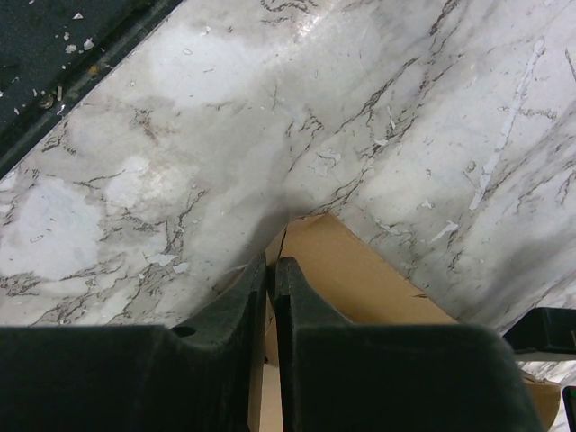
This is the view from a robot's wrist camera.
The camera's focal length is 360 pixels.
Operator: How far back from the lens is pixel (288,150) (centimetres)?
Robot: About 16.4 centimetres from the camera.
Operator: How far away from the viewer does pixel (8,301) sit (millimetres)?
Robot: Depth: 172 millimetres.
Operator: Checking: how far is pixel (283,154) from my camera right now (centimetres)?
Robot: It's 16.5 centimetres away.
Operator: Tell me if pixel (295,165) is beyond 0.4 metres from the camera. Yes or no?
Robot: no
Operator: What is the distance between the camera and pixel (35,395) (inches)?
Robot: About 1.2 inches from the camera.
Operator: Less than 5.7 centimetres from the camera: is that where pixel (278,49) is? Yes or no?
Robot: no
